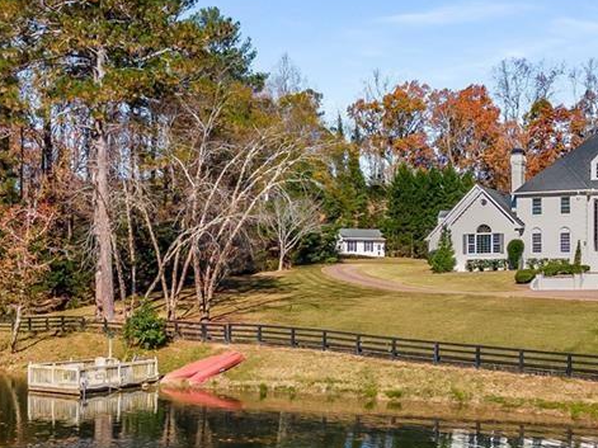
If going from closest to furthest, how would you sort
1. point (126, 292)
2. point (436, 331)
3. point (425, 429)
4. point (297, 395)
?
point (425, 429) → point (297, 395) → point (436, 331) → point (126, 292)

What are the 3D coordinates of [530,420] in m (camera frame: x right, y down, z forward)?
(8.60, 7.32, 30.60)

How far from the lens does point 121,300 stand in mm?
58428

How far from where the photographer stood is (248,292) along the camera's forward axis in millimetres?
61467

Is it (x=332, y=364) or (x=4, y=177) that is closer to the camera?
(x=332, y=364)

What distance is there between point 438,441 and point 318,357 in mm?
12455

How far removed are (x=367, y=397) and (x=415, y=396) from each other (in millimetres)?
2065

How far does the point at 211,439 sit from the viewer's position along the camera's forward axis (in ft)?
90.7

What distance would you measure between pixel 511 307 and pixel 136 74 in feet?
81.9

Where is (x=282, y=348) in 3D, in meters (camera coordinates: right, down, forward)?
(-0.81, 6.19, 41.35)

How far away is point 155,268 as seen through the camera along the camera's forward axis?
62.4 metres

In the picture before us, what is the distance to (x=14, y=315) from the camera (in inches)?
1884

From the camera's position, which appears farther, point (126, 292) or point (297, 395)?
point (126, 292)

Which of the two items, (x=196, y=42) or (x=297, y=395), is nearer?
(x=297, y=395)

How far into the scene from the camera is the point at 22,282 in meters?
45.0

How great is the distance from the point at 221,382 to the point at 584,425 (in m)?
16.1

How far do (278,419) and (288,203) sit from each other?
40.1 meters

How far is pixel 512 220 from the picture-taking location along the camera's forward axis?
67492mm

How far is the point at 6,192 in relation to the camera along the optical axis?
5174cm

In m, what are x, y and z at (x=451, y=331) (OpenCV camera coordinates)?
(8.17, 5.79, 44.42)

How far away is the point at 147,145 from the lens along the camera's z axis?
52.0m

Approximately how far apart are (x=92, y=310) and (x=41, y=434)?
28269mm

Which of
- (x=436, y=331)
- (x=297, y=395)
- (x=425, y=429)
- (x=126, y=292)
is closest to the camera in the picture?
(x=425, y=429)
